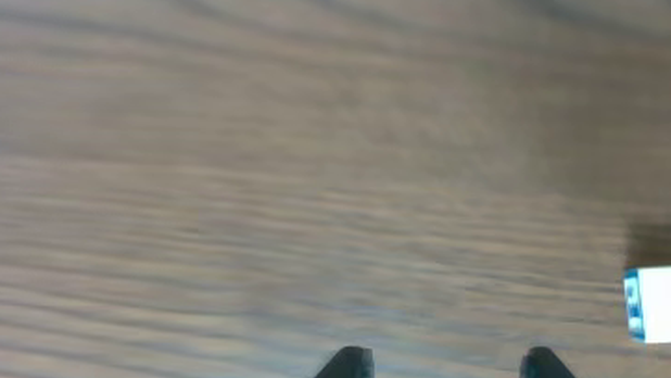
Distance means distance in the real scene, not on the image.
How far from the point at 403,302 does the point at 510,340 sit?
5.3 cm

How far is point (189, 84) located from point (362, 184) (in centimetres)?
10.8

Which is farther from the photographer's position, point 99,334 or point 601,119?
point 99,334

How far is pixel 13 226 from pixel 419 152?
0.689 feet

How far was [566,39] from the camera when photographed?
289 millimetres

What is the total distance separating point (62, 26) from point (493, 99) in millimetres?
239

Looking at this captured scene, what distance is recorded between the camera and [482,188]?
28.6 cm

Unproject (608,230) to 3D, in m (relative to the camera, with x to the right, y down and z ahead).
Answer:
(0.129, 0.020, 0.268)

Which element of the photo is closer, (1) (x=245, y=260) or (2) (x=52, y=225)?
(1) (x=245, y=260)

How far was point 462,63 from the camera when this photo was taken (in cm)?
29.9

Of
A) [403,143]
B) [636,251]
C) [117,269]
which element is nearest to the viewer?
[636,251]

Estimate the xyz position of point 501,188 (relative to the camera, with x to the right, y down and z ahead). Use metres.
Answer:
(0.081, 0.000, 0.284)

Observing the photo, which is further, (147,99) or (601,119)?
(147,99)

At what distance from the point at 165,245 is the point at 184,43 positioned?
0.352ft

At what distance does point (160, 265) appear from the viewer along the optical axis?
12.42 inches

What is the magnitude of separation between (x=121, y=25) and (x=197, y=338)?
0.568 ft

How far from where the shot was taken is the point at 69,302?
322 mm

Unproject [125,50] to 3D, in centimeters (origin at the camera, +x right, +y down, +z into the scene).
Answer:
(-11.0, -7.4, 34.3)

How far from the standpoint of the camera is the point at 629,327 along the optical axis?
0.253 metres

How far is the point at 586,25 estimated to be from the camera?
288mm

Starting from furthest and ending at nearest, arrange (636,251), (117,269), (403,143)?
1. (117,269)
2. (403,143)
3. (636,251)

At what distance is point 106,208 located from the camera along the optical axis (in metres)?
0.328

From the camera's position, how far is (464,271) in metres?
0.281
